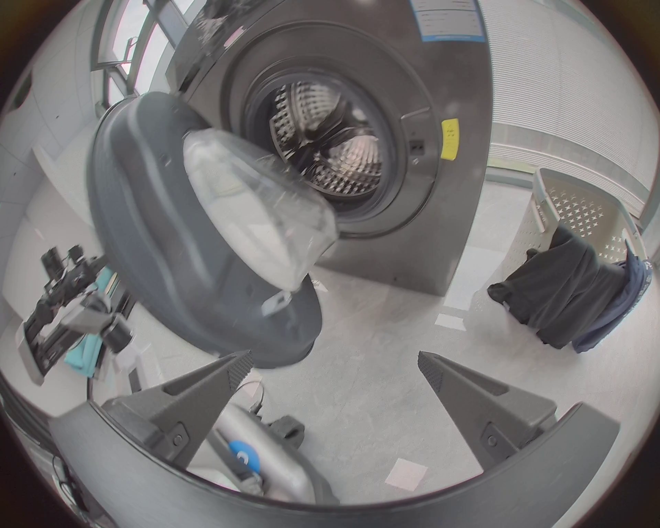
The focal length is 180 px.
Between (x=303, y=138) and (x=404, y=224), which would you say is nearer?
(x=404, y=224)

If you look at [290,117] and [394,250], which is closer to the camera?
[394,250]

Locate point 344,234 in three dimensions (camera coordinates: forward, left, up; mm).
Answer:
(474, -37, 77)

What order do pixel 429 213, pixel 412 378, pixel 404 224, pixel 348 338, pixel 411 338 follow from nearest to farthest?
pixel 429 213
pixel 404 224
pixel 412 378
pixel 411 338
pixel 348 338

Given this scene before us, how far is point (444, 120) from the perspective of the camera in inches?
6.14

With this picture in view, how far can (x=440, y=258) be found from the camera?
36.7 centimetres

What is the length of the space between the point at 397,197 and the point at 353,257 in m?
0.276

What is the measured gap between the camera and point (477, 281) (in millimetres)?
496

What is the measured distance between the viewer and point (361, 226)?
414 millimetres

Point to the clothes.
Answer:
(560, 289)

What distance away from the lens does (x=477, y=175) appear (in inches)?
7.42

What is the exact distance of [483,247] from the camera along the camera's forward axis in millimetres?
546

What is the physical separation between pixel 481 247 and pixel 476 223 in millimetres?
128

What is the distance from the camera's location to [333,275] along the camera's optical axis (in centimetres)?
72.2

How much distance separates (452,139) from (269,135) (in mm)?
381

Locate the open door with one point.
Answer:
(200, 234)

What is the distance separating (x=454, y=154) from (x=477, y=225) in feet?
2.007

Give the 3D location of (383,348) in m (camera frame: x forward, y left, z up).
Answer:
(0.504, -0.163, -0.256)

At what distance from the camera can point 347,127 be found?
48.1 cm
